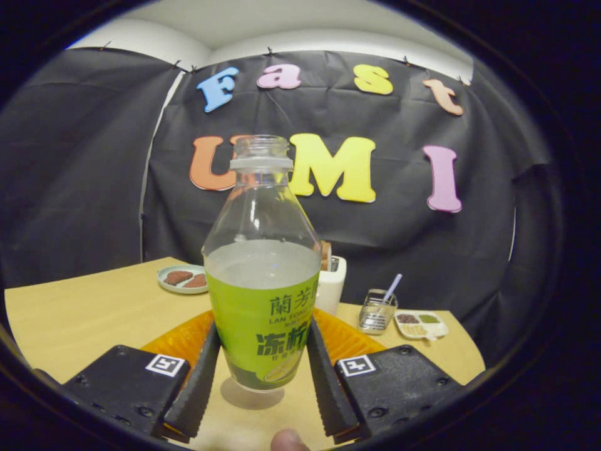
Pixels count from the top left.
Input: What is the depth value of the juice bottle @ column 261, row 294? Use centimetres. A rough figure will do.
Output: 8 cm
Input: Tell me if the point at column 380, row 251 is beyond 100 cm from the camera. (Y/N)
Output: N
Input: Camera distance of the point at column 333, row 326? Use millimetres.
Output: 111 mm
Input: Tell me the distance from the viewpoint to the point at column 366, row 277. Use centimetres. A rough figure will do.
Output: 66 cm
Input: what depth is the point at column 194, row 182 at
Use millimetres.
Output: 758 mm
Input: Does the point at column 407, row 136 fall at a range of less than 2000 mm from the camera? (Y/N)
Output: Y
